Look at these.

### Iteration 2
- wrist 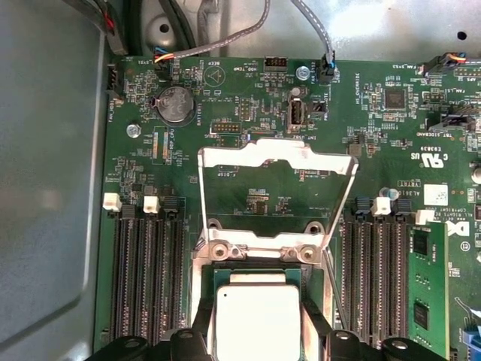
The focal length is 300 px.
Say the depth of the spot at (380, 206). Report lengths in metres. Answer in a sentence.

In camera coordinates, the spot at (380, 206) has a depth of 0.144 m.

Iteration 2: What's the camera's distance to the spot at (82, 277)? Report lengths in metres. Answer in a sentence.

The spot at (82, 277) lies at roughly 0.153 m from the camera.


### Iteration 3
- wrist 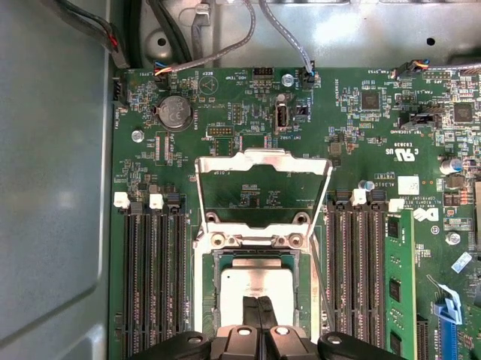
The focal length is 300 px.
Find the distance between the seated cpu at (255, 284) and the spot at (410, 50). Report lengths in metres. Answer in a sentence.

Between the seated cpu at (255, 284) and the spot at (410, 50), the distance is 0.187 m.

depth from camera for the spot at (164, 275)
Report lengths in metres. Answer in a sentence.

The distance between the lens and the spot at (164, 275) is 0.179 m.

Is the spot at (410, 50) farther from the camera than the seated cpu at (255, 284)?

yes

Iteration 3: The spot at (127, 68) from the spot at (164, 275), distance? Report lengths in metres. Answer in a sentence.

The 3D distance between the spot at (127, 68) and the spot at (164, 275) comes to 0.134 m.

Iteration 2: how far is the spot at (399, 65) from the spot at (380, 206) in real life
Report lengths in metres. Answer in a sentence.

As the crow flies, the spot at (380, 206) to the spot at (399, 65) is 0.084 m.


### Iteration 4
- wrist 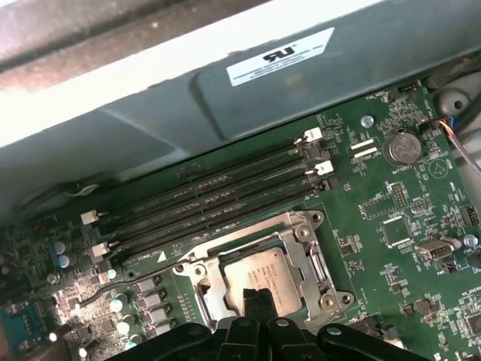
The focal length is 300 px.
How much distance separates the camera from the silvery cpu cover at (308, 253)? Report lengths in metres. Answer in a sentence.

The silvery cpu cover at (308, 253) sits 0.186 m from the camera.

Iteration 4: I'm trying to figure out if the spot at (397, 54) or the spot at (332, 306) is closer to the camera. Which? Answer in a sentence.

Of the spot at (397, 54) and the spot at (332, 306), the shallower in depth is the spot at (397, 54).


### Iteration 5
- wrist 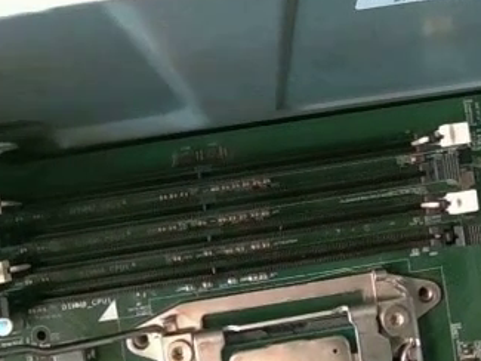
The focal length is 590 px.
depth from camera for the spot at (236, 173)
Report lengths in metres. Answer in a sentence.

From the viewpoint of this photo, the spot at (236, 173) is 0.191 m away.

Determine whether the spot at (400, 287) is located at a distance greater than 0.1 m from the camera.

yes

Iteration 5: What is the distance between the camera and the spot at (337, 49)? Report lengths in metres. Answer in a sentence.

In camera coordinates, the spot at (337, 49) has a depth of 0.119 m.

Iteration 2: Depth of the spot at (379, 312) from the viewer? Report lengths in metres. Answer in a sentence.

The z-distance from the camera to the spot at (379, 312) is 0.155 m.

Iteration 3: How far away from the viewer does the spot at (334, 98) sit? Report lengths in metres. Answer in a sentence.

Looking through the camera, the spot at (334, 98) is about 0.186 m away.

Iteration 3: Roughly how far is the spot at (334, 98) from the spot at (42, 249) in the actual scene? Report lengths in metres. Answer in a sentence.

As the crow flies, the spot at (334, 98) to the spot at (42, 249) is 0.176 m.

